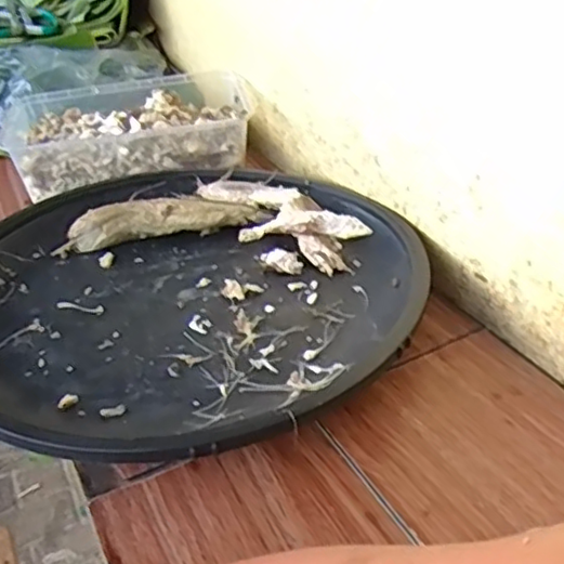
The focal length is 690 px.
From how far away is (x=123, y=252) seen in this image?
596mm

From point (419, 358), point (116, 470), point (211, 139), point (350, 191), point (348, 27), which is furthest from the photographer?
point (211, 139)

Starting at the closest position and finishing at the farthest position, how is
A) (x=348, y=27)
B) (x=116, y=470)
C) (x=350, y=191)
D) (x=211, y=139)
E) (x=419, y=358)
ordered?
(x=116, y=470)
(x=419, y=358)
(x=348, y=27)
(x=350, y=191)
(x=211, y=139)

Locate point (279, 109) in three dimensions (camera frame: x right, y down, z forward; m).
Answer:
(-0.002, -0.182, 0.727)

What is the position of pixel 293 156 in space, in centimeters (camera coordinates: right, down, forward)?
(1.2, -13.3, 72.8)

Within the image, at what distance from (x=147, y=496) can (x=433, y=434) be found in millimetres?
184

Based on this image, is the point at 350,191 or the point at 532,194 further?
the point at 350,191

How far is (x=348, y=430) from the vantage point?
0.448 metres

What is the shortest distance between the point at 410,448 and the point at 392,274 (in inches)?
5.69

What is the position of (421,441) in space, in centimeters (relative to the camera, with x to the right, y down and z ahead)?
(8.9, 10.1, 44.1)

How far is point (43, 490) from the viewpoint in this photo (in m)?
1.356

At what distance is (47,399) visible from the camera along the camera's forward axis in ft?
1.463

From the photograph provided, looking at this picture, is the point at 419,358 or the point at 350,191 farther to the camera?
the point at 350,191

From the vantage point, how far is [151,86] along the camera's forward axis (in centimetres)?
80.1

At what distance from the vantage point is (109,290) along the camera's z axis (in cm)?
55.1

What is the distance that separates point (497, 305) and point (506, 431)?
102mm

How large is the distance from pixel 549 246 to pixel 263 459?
22.7cm

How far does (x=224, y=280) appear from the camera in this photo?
55.4cm

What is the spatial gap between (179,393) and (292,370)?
0.076 metres

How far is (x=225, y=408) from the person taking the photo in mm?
431

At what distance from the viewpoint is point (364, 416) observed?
18.01 inches

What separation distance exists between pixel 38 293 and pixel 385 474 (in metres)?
0.313

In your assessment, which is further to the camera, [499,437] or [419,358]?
[419,358]
